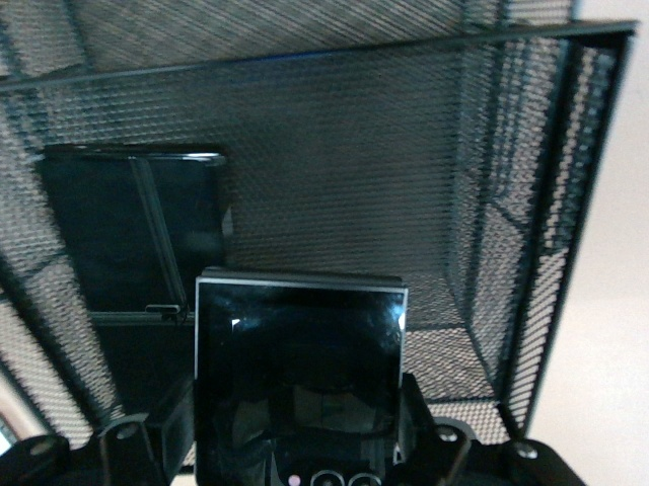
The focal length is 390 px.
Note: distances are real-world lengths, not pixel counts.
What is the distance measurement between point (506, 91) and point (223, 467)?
0.677 ft

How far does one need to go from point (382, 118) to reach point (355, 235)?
0.304 feet

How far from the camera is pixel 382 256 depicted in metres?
0.33

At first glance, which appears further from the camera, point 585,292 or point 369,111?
point 585,292

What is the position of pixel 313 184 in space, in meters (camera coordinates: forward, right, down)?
(0.292, -0.010, -0.044)

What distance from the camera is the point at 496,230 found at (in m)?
0.22

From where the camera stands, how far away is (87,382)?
0.724 ft

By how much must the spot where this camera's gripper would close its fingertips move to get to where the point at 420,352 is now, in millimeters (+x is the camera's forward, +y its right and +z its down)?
(108, 75, 15)

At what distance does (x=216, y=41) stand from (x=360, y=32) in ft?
0.30

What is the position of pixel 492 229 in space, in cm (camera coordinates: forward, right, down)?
(22.7, 9.6, -0.9)

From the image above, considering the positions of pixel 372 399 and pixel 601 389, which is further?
pixel 601 389

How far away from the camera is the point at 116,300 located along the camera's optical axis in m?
0.21

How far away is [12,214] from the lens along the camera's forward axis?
0.19 metres

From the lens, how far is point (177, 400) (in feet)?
0.43

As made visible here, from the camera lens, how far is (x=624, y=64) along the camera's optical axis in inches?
4.72

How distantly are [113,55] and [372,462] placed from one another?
0.27 metres

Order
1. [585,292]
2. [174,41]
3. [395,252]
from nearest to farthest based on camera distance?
[174,41] < [395,252] < [585,292]

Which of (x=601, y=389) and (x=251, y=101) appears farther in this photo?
(x=601, y=389)

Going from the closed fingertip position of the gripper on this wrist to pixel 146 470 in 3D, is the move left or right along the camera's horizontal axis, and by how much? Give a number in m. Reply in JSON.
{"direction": "left", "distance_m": 0.031}

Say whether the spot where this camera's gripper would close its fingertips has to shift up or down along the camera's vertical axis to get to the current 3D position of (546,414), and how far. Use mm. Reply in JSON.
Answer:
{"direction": "down", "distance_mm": 133}

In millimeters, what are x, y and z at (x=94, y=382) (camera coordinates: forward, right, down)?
(225, -134, 80)

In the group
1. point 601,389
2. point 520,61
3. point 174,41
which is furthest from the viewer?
point 601,389

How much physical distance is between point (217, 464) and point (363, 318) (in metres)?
0.07

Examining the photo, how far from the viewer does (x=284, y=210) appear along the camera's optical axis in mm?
301

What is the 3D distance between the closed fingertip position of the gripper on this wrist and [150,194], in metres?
0.11

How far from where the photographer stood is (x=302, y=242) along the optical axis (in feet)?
1.04

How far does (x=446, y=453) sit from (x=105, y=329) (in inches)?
7.59
